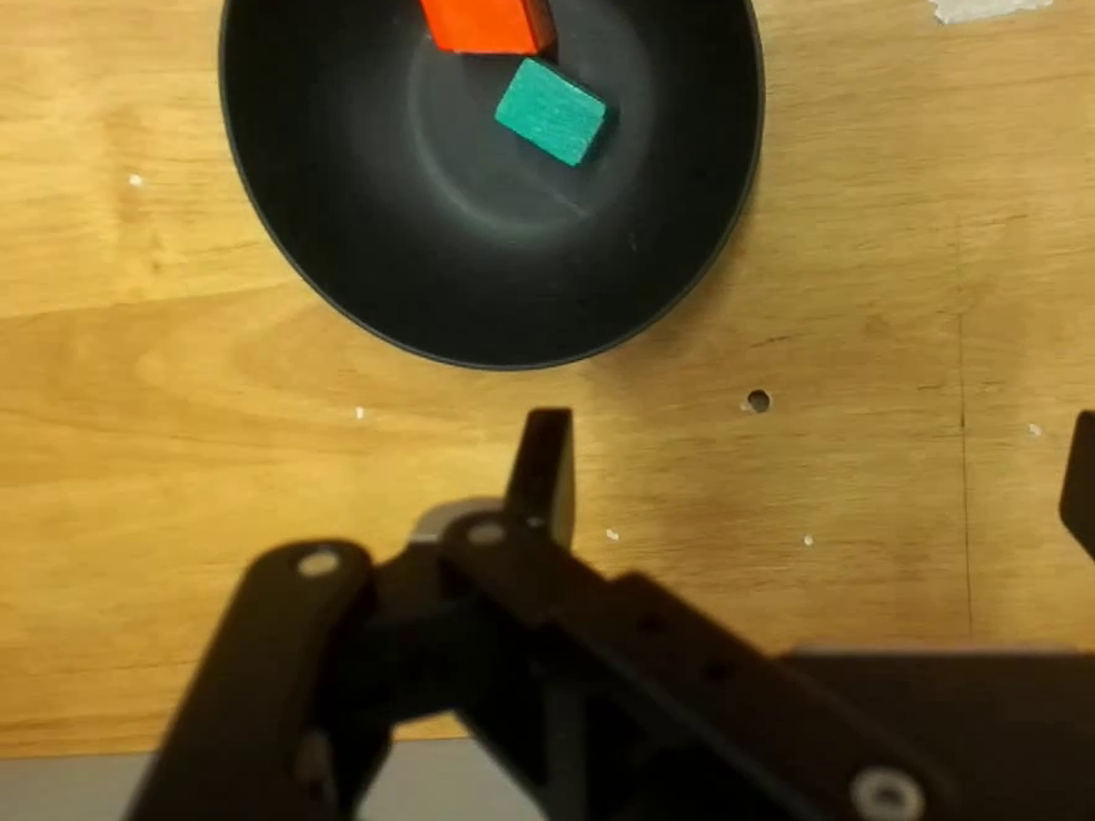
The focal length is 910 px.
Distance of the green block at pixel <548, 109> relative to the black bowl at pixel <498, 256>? around 6.5 centimetres
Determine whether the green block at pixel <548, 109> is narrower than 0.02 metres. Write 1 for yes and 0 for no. 0
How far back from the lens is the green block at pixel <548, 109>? around 30.5 centimetres
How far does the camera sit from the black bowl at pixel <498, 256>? around 34.7 centimetres
